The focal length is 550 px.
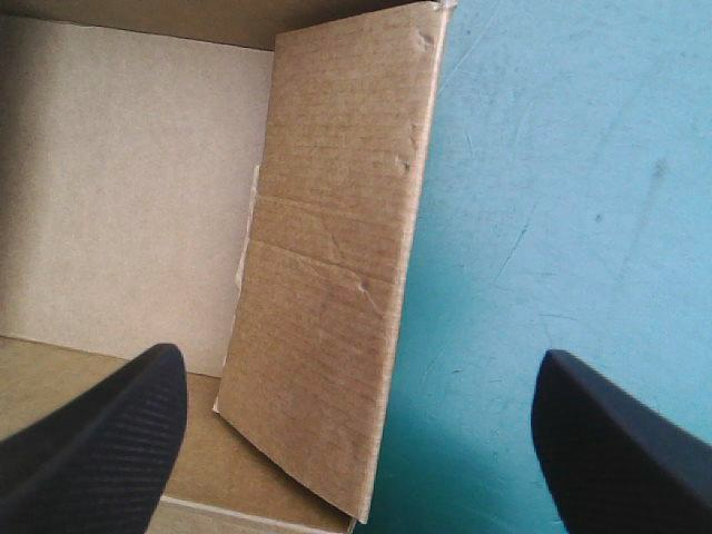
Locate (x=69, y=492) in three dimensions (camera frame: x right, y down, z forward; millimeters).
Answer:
(-39, 34, 76)

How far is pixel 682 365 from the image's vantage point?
0.908 ft

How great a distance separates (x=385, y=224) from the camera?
171mm

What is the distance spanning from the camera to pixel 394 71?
0.581ft

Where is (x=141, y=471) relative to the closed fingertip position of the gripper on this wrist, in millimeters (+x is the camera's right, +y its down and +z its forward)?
(-40, 9, -22)

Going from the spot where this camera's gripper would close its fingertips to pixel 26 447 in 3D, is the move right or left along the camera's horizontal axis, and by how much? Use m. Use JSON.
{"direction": "left", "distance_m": 0.048}

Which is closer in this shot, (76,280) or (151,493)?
(151,493)

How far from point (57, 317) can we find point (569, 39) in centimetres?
30.7

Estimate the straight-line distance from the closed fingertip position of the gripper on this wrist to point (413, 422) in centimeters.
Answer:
18.2

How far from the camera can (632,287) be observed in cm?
27.9

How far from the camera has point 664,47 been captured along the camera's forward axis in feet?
0.902

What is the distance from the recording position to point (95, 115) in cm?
29.9

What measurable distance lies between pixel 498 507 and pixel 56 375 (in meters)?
0.232

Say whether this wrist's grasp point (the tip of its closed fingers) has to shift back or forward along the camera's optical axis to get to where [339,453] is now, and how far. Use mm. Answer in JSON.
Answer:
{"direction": "forward", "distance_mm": 51}

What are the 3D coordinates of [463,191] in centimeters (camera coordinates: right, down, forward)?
(5.7, -2.6, 28.6)

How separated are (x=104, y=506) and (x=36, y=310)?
0.838ft

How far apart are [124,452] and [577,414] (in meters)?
0.080

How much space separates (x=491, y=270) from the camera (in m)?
0.285

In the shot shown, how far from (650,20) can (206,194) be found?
242mm

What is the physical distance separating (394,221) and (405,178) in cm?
1.4

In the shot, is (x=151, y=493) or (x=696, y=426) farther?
(x=696, y=426)

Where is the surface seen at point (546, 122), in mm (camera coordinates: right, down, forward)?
(98, -60, 281)

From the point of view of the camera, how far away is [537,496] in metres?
0.285

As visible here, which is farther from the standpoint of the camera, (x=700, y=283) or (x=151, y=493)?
(x=700, y=283)

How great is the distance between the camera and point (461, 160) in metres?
0.286
